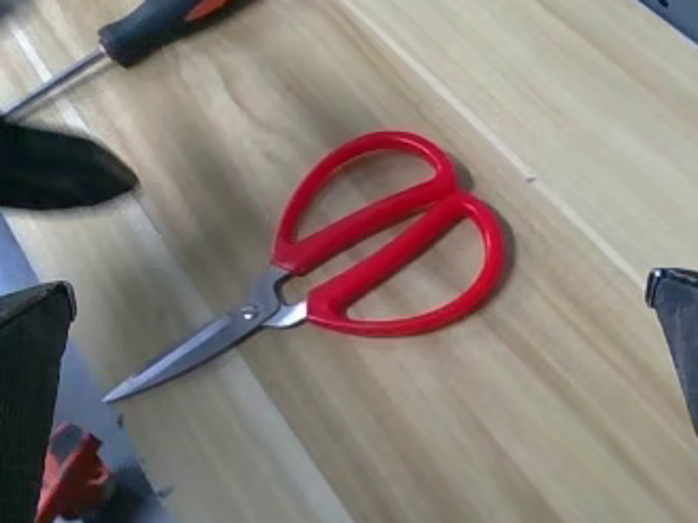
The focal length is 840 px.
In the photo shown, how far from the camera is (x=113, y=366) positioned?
327 millimetres

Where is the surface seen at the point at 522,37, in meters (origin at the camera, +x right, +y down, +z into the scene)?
(0.077, -0.101, 0.378)

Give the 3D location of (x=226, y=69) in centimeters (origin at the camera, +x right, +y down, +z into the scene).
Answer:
(-5.8, -9.1, 39.1)

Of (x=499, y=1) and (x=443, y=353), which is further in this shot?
(x=499, y=1)

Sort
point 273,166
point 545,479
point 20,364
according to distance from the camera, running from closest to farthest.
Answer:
1. point 20,364
2. point 545,479
3. point 273,166

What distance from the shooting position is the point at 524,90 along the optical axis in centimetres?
36.4

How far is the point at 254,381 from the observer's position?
31.8 centimetres

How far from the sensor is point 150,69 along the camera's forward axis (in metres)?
0.398

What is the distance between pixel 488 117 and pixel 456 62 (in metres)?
0.034

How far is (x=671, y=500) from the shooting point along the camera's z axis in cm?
28.3

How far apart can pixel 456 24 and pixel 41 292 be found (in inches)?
12.66

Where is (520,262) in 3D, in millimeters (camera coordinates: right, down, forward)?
(65, 0, 327)

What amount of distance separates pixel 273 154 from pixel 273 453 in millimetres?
131

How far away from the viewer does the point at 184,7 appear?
0.392 m

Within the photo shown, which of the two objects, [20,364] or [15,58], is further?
[15,58]

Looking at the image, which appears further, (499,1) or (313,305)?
(499,1)

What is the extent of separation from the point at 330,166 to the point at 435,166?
4.4 centimetres

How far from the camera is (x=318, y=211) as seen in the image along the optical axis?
34.8 cm

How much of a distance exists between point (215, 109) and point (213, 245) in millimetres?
72

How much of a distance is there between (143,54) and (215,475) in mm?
210

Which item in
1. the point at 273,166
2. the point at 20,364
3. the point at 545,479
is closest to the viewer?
the point at 20,364

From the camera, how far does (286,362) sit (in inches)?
12.58

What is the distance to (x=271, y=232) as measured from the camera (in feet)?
1.136
